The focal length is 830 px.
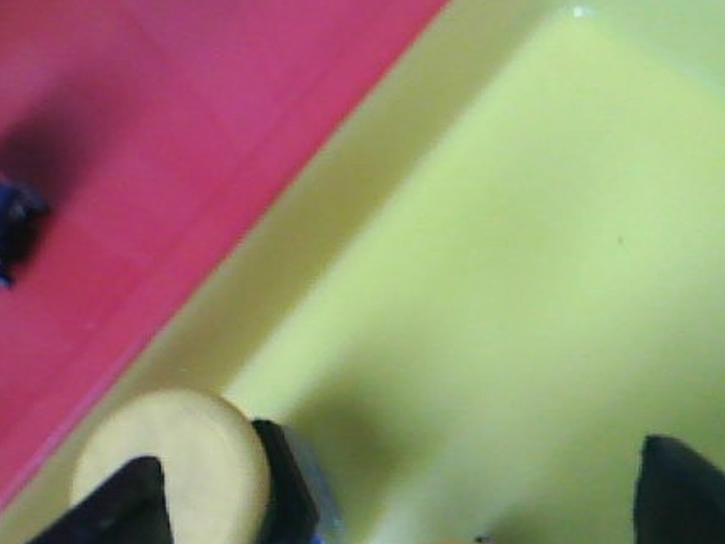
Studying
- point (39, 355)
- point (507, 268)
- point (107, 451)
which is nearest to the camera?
point (107, 451)

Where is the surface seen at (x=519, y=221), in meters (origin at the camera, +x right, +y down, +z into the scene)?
(0.045, -0.015, 0.237)

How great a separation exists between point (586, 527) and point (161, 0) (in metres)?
0.218

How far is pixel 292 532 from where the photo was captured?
0.193 m

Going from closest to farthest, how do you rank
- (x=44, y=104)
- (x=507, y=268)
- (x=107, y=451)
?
(x=107, y=451) → (x=507, y=268) → (x=44, y=104)

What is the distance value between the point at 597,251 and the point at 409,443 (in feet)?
0.242

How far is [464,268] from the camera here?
0.236 m

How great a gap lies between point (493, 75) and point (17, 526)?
18.1 cm

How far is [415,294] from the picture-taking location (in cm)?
23.8

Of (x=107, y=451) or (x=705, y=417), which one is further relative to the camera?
(x=705, y=417)

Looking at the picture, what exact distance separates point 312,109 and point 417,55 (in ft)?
0.107

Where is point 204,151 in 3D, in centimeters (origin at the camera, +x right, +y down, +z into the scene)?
(-5.0, -3.8, 26.9)

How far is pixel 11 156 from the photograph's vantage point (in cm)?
28.5

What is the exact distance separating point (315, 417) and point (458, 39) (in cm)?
11.4

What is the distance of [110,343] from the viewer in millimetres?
218

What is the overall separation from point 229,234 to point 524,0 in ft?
0.364

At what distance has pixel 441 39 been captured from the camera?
0.764 feet

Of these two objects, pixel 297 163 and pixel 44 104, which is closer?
pixel 297 163

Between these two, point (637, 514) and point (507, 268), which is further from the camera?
point (507, 268)

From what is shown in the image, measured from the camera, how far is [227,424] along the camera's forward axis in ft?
0.531

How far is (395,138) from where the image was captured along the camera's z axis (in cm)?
23.8

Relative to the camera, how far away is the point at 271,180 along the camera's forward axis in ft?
0.730

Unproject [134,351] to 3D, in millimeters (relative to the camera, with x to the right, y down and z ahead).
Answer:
(-58, 20, 217)
